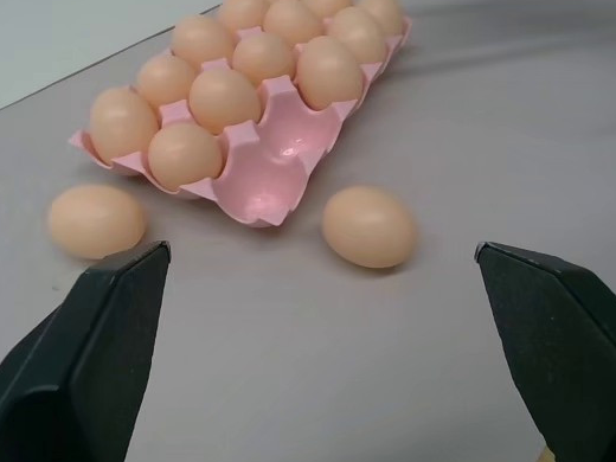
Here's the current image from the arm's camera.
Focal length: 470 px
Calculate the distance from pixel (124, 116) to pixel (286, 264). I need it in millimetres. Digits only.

121

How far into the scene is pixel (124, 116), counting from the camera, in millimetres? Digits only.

250

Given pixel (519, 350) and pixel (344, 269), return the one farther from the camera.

pixel (344, 269)

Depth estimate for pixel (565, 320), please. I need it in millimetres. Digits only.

76

